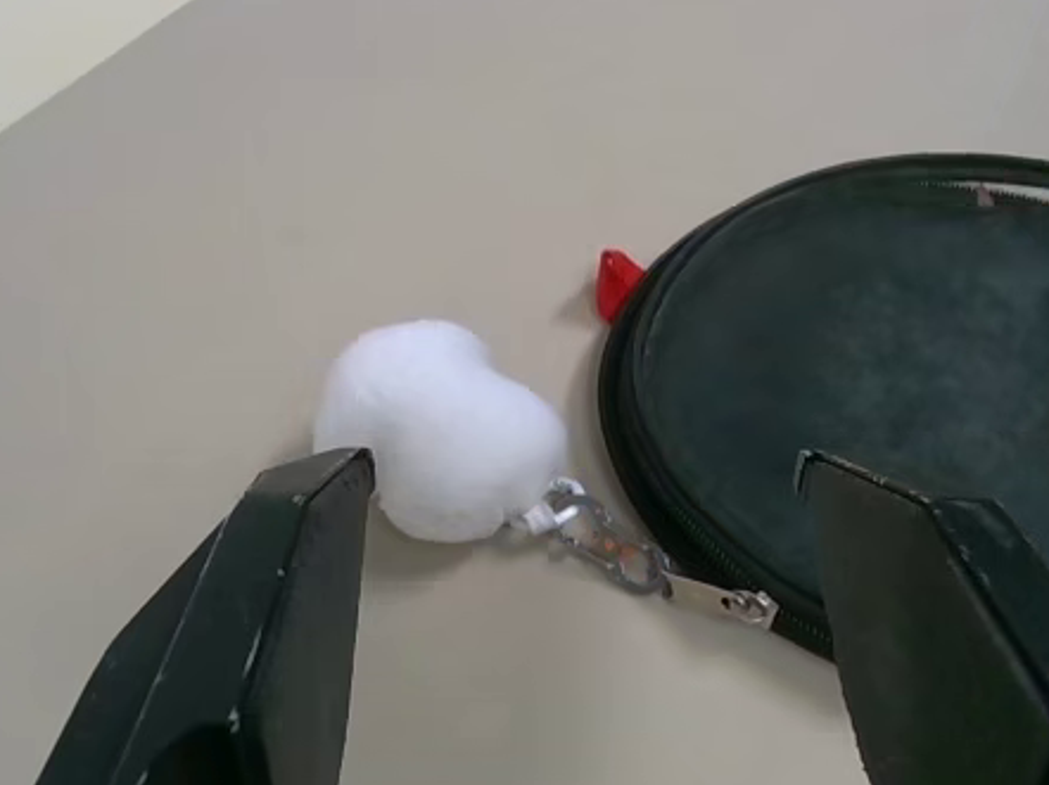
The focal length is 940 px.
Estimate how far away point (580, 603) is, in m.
0.20
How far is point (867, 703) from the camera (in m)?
0.08
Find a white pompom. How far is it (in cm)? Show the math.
Pixel: (466, 442)
Edge pixels: (350, 349), (521, 510)
Apparent size = √((521 − 350)² + (510 − 349)²) = 235 px
Real size ≈ 5.0 cm
Distance from the camera = focal length × real size / apparent size = 940 × 5.0 / 235 = 20.0 cm
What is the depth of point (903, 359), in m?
0.22
